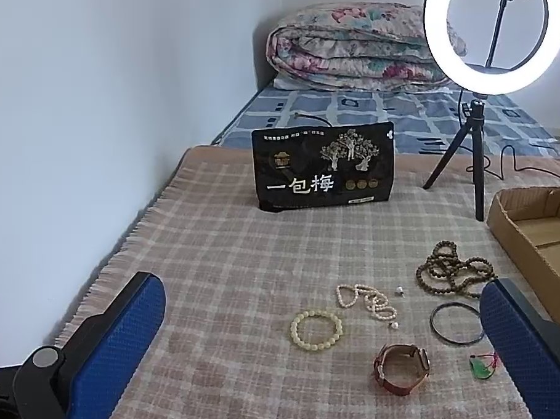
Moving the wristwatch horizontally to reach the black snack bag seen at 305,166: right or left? Left
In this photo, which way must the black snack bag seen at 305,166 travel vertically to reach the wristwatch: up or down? Down
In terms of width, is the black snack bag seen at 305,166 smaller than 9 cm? No
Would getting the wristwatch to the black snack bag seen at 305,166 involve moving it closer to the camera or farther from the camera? Farther
